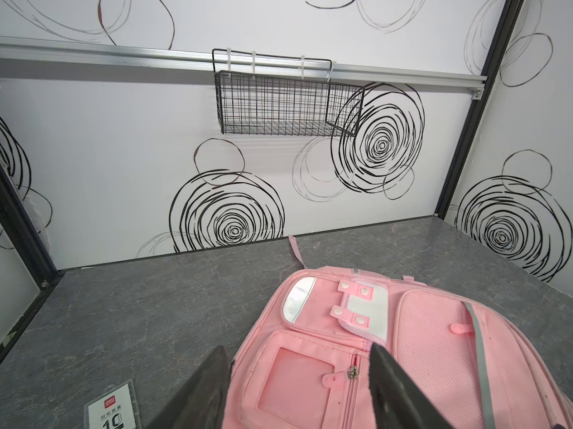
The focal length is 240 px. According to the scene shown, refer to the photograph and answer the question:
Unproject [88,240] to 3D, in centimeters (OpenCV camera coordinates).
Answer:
(-48.4, 6.0, 61.9)

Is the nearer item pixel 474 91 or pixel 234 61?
pixel 234 61

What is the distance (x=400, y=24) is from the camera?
0.589 metres

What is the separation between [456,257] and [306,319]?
535 mm

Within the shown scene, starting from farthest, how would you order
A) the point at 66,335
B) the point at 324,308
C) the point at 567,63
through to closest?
1. the point at 567,63
2. the point at 66,335
3. the point at 324,308

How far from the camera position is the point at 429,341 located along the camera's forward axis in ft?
0.972

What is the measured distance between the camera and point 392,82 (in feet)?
2.142

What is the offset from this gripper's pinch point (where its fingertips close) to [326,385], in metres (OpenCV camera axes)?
(0.042, 0.131, 0.177)

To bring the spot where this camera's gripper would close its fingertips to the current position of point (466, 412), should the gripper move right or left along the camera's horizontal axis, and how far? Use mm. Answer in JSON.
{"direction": "right", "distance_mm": 180}

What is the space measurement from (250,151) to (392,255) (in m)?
0.471

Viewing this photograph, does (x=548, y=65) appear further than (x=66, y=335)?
Yes

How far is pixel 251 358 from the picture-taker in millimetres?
321

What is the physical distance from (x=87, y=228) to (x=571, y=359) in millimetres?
1037

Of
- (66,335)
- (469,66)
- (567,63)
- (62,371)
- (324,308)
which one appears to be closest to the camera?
(324,308)

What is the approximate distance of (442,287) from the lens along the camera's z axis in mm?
547

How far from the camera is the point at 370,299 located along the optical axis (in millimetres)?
366

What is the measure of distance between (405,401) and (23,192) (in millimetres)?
774

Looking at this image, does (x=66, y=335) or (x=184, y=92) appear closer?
(x=66, y=335)

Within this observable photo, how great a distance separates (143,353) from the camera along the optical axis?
0.412 metres

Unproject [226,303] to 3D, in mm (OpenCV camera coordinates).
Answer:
(-123, 174, 506)

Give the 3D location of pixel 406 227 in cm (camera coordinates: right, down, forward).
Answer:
(40.5, 4.4, 78.3)

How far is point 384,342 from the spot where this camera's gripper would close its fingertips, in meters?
0.265

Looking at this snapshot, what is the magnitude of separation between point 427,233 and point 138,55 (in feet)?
2.803

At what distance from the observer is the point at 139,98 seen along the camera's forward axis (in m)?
0.533

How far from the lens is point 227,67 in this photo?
19.82 inches

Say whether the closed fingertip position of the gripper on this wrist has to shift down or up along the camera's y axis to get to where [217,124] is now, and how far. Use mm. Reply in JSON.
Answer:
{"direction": "up", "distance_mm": 254}

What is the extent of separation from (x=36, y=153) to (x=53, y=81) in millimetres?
145
